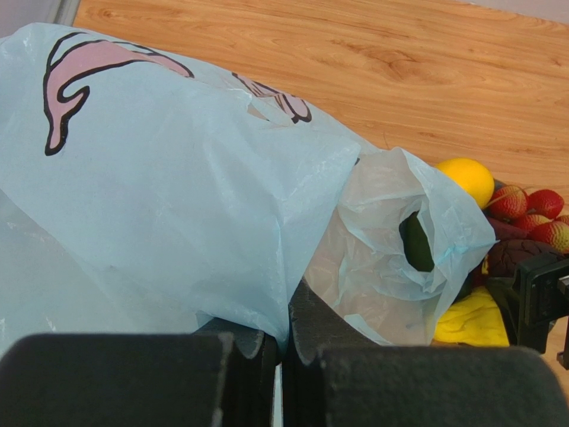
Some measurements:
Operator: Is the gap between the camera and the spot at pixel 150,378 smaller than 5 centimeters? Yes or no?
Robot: Yes.
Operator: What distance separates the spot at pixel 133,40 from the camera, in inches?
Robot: 19.2 inches, roughly.
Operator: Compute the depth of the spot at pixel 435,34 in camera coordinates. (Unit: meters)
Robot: 0.582 meters, roughly.
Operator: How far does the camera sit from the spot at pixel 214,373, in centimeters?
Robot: 3.3 centimeters.
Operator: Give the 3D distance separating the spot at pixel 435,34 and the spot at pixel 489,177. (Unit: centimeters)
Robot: roughly 28.3 centimeters
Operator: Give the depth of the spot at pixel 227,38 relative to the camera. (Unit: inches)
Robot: The depth is 20.2 inches.
